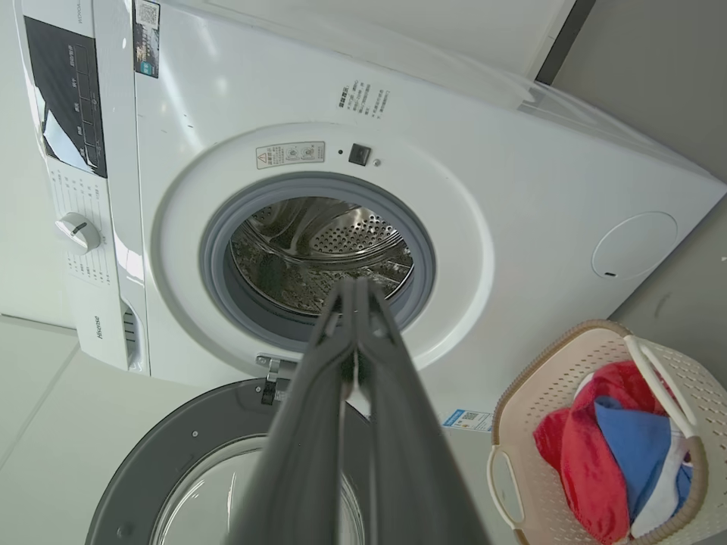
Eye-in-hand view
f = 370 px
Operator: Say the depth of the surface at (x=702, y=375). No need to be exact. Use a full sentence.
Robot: The camera is separated from the surface at (x=702, y=375) by 42 centimetres.
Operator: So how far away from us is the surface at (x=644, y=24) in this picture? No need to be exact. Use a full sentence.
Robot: The photo places the surface at (x=644, y=24) at a depth of 67 centimetres.
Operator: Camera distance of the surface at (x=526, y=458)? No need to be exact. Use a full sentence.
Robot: From the look of it, the surface at (x=526, y=458) is 59 centimetres from the camera.
